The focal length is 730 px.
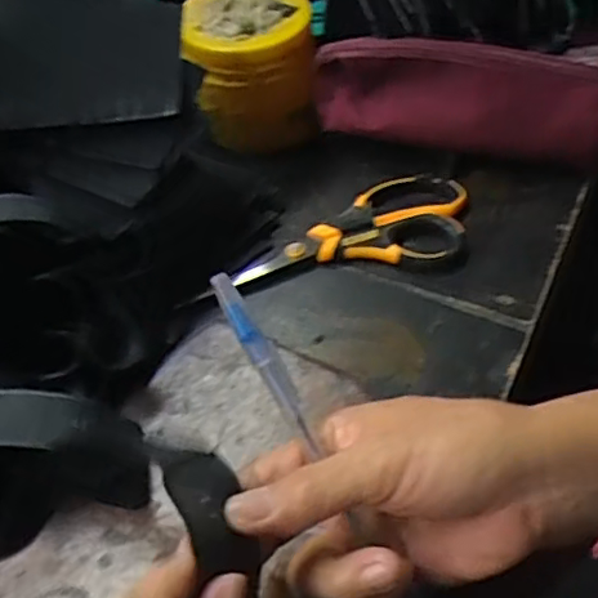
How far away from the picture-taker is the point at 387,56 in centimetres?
47.6

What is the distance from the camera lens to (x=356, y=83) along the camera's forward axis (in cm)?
49.4

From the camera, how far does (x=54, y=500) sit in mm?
356

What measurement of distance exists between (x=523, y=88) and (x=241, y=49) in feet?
0.61

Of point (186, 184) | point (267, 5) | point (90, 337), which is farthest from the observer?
point (267, 5)

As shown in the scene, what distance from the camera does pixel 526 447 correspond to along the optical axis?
0.26m

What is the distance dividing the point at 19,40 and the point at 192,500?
10.75 inches

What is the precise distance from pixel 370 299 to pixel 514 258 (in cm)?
9.9

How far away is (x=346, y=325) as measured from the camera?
1.464 feet

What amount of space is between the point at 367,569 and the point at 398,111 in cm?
33.2

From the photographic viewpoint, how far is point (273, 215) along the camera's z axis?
0.51 m

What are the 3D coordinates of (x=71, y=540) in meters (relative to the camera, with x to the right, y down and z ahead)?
(-0.107, 0.113, 0.350)

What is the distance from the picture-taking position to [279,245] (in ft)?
1.63

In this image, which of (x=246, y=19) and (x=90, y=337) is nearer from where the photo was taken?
(x=90, y=337)

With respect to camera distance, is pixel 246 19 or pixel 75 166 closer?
pixel 75 166

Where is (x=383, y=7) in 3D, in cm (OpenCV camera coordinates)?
(6.3, -21.7, 53.6)

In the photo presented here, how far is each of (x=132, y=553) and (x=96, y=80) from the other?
25.3 centimetres

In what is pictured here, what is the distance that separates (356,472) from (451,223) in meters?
0.26

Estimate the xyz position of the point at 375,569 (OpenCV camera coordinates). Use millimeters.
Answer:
(27, 95, 258)

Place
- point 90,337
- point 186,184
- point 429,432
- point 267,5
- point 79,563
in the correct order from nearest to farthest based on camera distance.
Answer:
point 429,432, point 79,563, point 90,337, point 186,184, point 267,5

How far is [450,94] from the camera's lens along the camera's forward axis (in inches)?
18.90

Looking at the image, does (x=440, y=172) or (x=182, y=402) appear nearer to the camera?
(x=182, y=402)

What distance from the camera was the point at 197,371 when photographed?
407 mm
